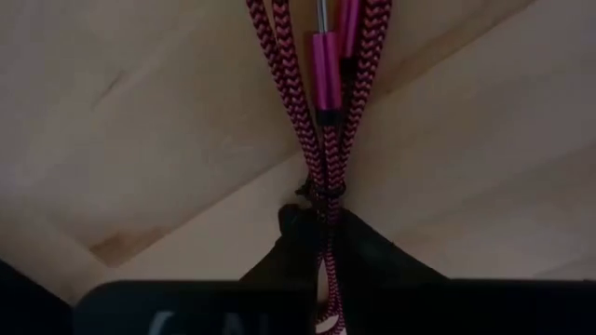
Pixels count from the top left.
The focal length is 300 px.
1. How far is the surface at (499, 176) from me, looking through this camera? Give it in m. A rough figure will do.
0.10
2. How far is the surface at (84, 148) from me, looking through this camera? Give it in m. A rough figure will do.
0.11
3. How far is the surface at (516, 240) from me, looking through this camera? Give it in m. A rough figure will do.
0.11
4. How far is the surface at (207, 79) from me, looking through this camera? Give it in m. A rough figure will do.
0.09
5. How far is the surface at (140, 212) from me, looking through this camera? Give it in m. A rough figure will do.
0.12
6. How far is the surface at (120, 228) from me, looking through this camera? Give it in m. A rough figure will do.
0.13
